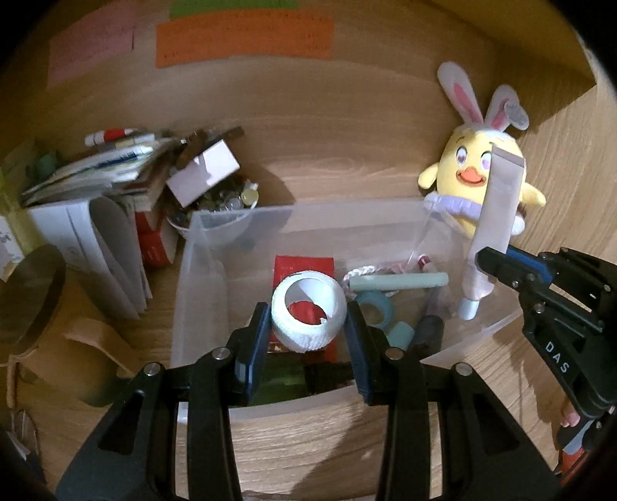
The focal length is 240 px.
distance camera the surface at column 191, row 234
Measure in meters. ~0.166 m
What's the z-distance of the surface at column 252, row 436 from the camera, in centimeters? ~12.7 cm
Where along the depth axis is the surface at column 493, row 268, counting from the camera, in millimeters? ~127 mm
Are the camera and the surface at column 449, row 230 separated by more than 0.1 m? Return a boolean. true
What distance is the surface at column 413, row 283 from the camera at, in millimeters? ~216 mm
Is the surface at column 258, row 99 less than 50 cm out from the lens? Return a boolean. true
